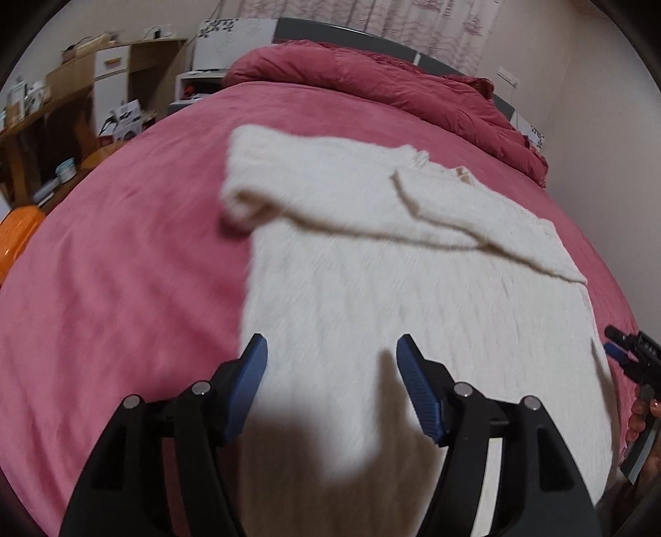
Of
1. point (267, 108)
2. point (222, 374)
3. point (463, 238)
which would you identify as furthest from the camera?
point (267, 108)

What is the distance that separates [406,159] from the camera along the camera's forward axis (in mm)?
282

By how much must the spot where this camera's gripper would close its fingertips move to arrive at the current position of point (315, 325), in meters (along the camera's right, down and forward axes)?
(-0.007, -0.009, 0.001)

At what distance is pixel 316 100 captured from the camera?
526 mm

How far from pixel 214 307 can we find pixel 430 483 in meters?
0.148

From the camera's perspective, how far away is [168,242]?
14.6 centimetres

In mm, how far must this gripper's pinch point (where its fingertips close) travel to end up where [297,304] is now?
27

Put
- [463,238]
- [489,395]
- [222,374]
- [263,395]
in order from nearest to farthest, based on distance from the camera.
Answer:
[222,374], [263,395], [489,395], [463,238]

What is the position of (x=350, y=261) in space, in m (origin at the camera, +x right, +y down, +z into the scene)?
(0.013, -0.010, 0.162)

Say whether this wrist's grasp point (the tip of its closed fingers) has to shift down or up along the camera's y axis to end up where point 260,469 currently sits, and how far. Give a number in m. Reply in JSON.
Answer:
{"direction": "down", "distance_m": 0.046}

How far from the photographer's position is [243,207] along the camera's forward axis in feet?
0.468

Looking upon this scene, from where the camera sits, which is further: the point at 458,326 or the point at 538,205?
the point at 538,205

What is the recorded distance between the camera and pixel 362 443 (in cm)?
9.7

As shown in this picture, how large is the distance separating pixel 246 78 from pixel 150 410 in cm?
107.3

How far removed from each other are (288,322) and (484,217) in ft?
0.808

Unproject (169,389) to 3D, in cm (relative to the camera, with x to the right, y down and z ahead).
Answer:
(-7.5, 5.3, 9.3)

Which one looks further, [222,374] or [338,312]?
[338,312]

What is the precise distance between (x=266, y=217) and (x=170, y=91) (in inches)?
78.73

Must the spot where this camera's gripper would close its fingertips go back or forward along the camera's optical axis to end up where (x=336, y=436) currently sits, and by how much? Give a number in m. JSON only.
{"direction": "back", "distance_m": 0.033}

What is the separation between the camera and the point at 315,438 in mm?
95

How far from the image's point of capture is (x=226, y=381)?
77 mm

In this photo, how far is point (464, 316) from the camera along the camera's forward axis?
0.514 ft

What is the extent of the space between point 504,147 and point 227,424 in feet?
4.625

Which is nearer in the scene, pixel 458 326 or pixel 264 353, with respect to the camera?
pixel 264 353

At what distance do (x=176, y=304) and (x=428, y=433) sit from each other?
0.442ft

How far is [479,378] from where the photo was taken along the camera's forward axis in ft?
0.428

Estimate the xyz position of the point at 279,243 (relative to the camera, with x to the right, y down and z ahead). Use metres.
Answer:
(-0.032, -0.021, 0.159)
